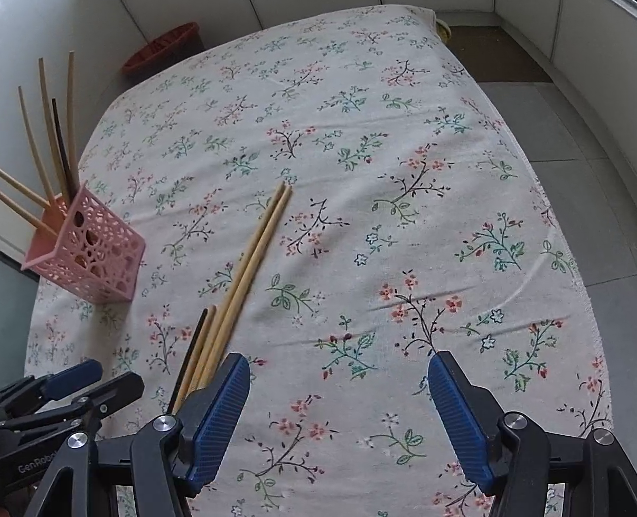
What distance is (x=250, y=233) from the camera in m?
0.268

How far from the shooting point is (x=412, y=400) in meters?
0.174

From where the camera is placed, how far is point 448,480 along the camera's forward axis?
14.5 cm

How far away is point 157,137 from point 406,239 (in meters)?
0.362

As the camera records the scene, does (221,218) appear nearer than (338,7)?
Yes

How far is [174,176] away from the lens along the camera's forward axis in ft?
1.092

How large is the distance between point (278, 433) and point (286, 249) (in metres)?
0.134

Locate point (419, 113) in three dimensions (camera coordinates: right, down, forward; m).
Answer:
(0.094, -0.139, 0.278)

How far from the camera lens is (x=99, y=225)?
24.4 cm

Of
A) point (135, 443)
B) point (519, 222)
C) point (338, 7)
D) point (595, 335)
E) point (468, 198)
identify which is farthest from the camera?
point (338, 7)

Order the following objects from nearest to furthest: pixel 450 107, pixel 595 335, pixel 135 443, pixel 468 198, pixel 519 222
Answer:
1. pixel 135 443
2. pixel 595 335
3. pixel 519 222
4. pixel 468 198
5. pixel 450 107

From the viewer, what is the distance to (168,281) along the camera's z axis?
0.889ft

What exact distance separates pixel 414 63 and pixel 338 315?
0.984ft

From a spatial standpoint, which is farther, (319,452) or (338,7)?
(338,7)

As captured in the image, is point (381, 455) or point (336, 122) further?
point (336, 122)

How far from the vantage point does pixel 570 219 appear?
496 millimetres

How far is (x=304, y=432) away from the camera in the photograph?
18.3 centimetres

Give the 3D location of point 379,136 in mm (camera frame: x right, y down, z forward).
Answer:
(54, -111, 278)

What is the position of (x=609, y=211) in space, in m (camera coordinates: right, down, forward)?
(0.603, -0.109, 0.474)

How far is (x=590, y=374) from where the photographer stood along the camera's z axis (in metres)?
0.143

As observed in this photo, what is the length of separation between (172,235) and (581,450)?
0.330 metres

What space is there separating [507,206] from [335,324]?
15.3 cm

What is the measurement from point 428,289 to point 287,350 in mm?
101
